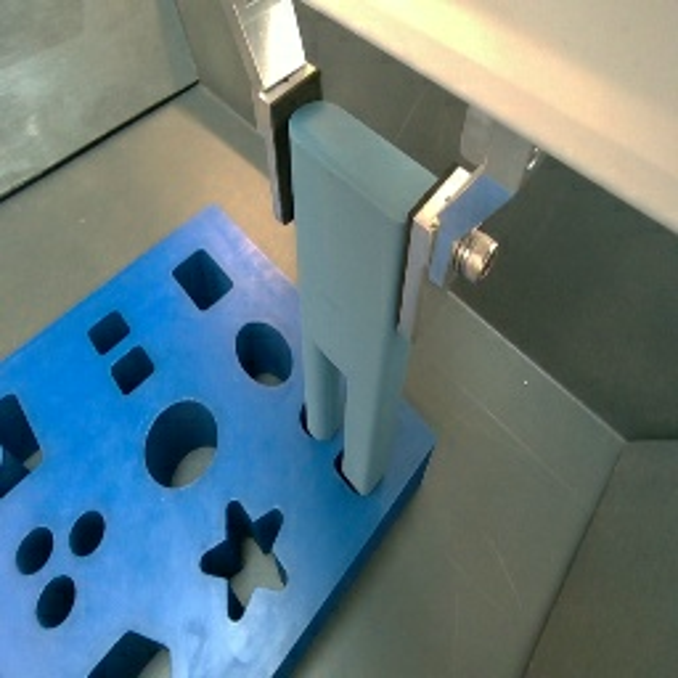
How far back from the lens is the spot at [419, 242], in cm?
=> 10.9 centimeters
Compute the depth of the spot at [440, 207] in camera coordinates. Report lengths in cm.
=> 10.7 centimeters
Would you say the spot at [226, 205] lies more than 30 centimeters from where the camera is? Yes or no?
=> yes
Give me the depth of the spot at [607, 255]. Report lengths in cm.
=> 27.2 centimeters
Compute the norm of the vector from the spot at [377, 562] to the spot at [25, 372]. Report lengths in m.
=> 0.251 meters
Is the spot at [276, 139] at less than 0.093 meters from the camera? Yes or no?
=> no
